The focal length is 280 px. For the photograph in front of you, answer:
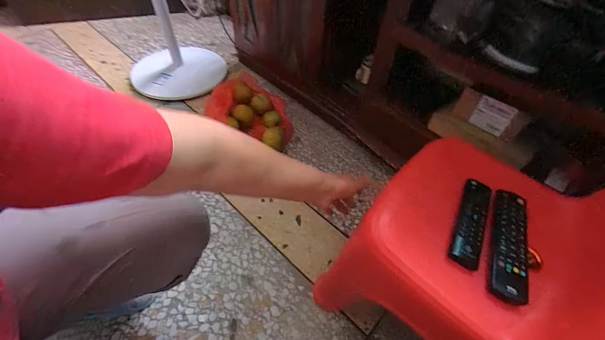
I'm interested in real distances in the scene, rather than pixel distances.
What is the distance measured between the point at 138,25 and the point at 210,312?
4.207ft

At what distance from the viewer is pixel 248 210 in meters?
0.791

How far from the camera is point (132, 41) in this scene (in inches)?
48.38

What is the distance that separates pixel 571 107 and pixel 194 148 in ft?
2.355

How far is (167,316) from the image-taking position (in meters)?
0.615

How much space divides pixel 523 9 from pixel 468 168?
0.297m

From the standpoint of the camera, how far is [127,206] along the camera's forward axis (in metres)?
0.377

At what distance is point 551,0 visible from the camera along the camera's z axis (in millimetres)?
481

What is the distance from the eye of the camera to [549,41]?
0.529 meters

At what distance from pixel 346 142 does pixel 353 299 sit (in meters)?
0.489

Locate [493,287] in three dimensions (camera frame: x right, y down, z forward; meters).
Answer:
(0.262, 0.162, 0.391)

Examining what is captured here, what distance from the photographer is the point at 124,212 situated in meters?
0.376

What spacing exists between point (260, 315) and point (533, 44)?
0.777m

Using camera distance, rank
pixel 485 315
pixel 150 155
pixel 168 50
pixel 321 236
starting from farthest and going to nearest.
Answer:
pixel 168 50 → pixel 321 236 → pixel 485 315 → pixel 150 155

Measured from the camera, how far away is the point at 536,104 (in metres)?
0.603

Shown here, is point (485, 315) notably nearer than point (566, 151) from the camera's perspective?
Yes

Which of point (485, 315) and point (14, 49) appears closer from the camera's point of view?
point (14, 49)

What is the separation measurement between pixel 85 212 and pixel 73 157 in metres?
0.217

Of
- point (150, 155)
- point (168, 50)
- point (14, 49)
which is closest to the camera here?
point (14, 49)

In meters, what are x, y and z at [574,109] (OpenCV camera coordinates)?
(0.547, -0.121, 0.572)

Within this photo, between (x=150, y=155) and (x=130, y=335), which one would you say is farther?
(x=130, y=335)

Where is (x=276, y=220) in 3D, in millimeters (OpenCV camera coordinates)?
(-72, 138, 782)

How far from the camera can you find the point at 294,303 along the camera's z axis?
0.647 m
